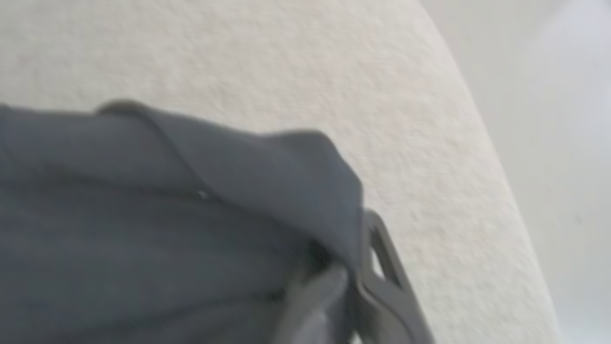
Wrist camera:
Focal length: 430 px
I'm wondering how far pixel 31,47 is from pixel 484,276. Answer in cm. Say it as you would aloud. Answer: twenty-six centimetres
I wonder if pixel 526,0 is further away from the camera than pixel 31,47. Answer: yes
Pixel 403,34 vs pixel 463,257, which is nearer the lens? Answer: pixel 463,257
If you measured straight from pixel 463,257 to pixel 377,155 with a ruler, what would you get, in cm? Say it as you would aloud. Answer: seven centimetres
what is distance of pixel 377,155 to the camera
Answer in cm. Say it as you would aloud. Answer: twenty-four centimetres
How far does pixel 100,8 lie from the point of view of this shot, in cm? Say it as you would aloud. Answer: twenty-four centimetres
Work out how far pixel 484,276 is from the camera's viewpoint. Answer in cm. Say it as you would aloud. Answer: twenty-two centimetres
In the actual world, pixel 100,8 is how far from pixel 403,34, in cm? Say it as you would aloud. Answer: nineteen centimetres
